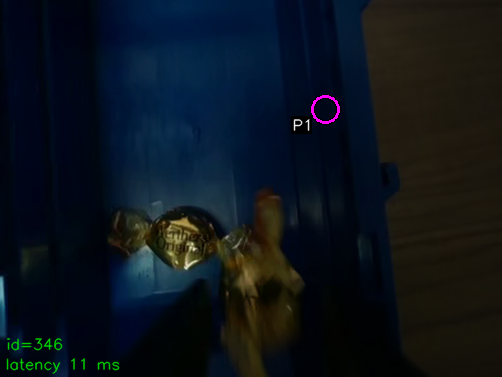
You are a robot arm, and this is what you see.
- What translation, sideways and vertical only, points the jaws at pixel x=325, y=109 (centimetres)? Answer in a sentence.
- Pointing the fingers straight at pixel x=325, y=109 calls for a shift of 1.5 centimetres right and 2.6 centimetres up.
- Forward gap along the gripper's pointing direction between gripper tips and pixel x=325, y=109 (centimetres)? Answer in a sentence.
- Pixel x=325, y=109 lies ahead of the gripper tips, along the gripper axis, by 4.2 centimetres.
